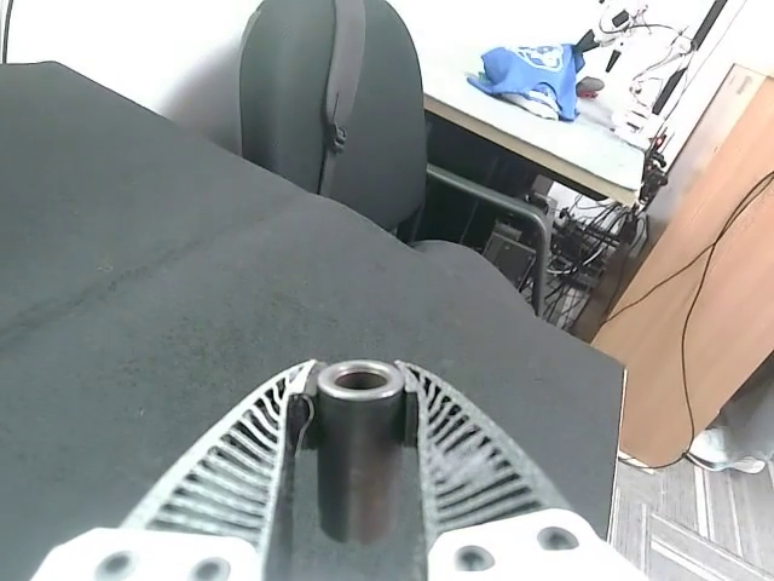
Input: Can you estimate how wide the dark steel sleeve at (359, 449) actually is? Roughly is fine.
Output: 0.02 meters
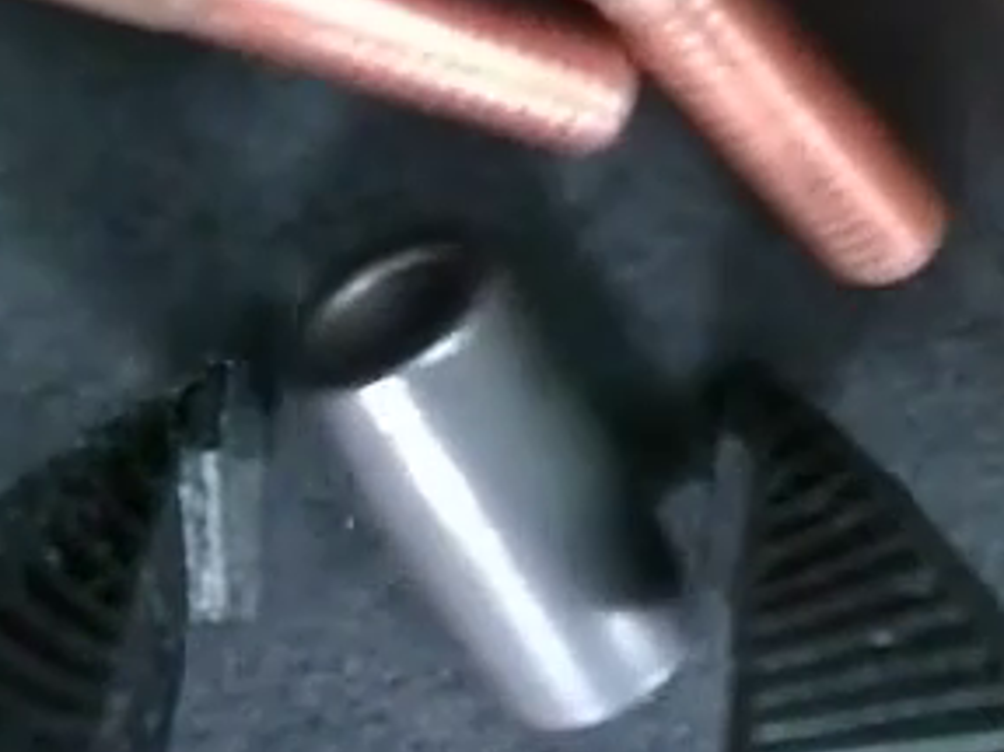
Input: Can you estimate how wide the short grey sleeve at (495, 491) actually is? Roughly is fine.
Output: 0.02 meters
